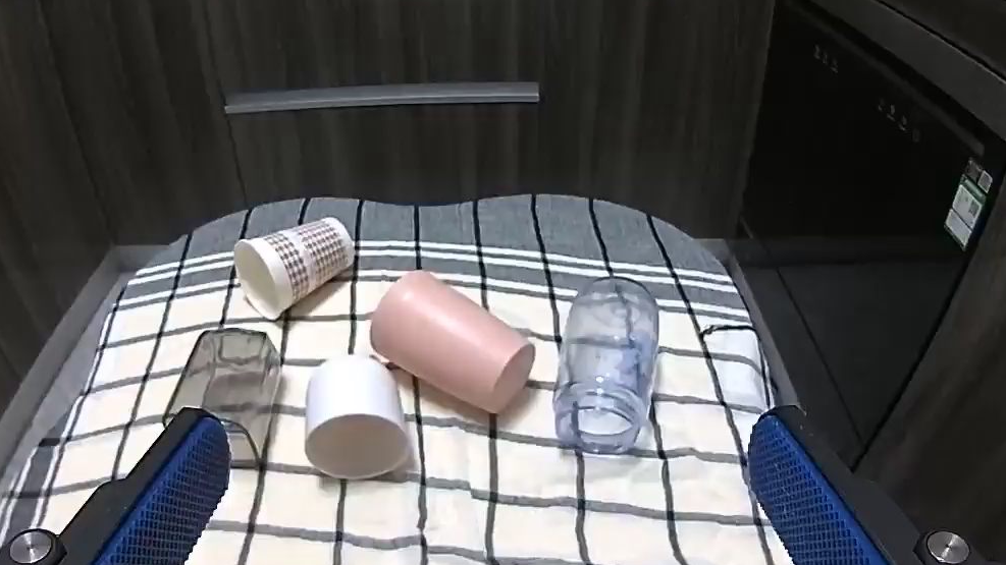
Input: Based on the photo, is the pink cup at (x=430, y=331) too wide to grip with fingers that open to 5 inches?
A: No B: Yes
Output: A
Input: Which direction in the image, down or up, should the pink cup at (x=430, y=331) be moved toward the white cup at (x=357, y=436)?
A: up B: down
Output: B
